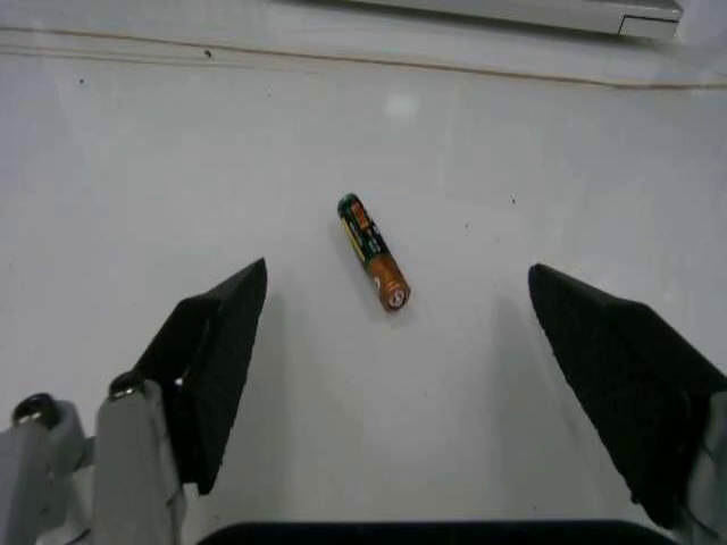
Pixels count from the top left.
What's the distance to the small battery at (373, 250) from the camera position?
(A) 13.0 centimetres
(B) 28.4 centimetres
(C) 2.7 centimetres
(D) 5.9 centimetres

A

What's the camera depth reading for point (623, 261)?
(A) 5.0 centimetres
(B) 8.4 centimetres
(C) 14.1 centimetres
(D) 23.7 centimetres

C

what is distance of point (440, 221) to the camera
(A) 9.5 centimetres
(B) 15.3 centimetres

B

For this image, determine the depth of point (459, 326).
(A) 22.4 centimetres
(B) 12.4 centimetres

B

